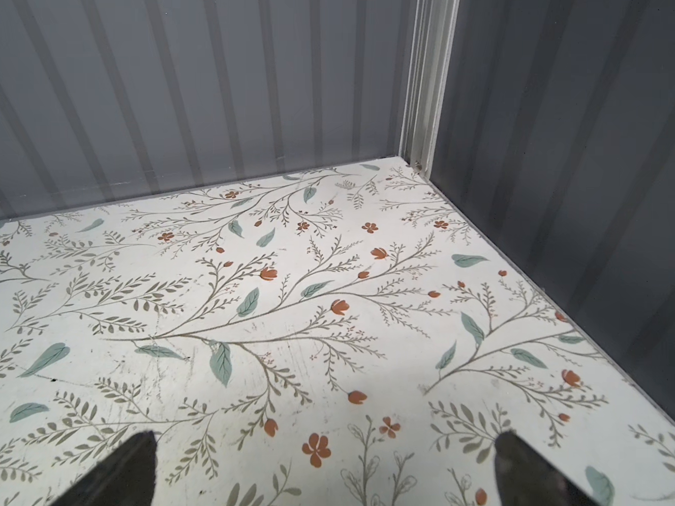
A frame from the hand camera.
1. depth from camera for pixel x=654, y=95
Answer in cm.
Its depth is about 23.5 centimeters.
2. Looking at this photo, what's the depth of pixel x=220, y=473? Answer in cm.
About 19.0 centimeters from the camera.
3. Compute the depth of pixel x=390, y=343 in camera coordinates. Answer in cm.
About 25.5 centimeters.
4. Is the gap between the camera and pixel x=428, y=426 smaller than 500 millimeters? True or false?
true
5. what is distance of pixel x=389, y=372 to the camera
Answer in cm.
Its depth is about 23.7 centimeters.
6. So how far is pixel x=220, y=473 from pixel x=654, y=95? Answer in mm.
It's about 352 millimeters.
